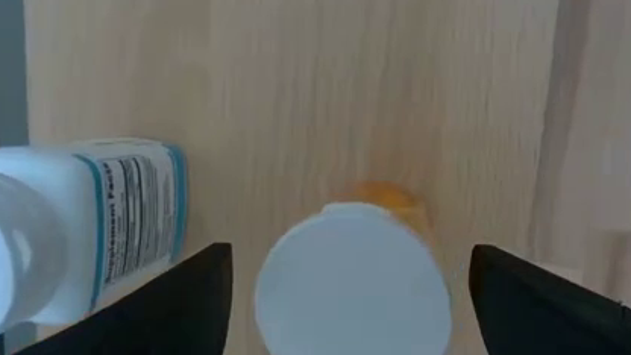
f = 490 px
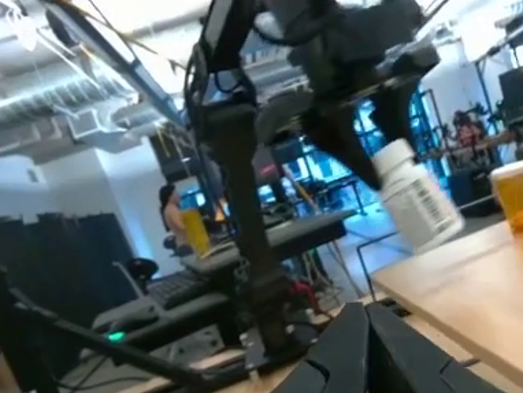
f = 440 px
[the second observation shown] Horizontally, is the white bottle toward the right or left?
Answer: Right.
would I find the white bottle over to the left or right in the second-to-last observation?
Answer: Left.
